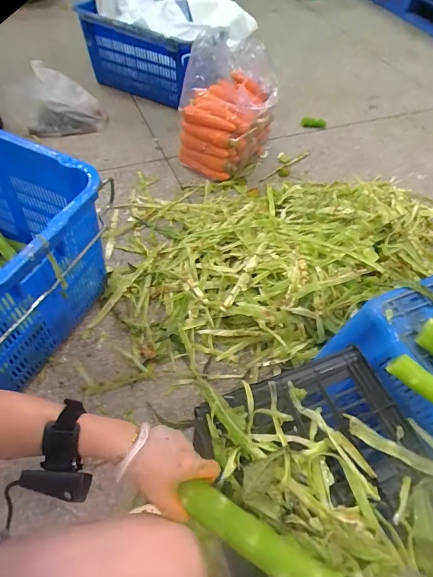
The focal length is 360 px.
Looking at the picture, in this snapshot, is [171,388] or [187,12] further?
[187,12]

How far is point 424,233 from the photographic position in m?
1.18

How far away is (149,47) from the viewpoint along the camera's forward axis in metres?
1.26

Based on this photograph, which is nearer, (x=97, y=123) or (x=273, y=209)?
(x=273, y=209)

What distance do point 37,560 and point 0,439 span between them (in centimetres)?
12.8

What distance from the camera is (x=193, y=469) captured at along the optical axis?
0.42 m

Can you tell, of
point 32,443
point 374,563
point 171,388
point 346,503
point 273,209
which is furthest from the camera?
point 273,209

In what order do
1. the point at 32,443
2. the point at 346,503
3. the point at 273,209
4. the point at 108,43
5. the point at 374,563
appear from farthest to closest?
1. the point at 108,43
2. the point at 273,209
3. the point at 346,503
4. the point at 374,563
5. the point at 32,443

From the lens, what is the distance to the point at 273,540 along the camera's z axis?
0.41m

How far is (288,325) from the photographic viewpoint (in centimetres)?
91.2

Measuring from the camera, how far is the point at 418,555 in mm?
441

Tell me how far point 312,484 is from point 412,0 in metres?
2.61

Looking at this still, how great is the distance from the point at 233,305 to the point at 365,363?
396mm

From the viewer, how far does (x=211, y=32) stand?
42.60 inches

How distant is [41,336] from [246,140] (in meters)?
0.85

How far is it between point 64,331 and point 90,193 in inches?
14.16

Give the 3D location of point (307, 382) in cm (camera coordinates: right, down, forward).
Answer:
(14.1, 14.7, 56.5)

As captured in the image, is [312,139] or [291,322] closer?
[291,322]

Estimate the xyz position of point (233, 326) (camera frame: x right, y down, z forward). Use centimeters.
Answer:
(4.4, 9.9, 94.8)

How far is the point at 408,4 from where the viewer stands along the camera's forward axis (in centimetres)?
204.3

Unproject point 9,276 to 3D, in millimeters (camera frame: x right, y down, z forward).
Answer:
(-342, -19, 601)

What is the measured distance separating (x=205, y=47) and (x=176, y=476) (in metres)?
1.13

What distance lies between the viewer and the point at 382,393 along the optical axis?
1.851 feet
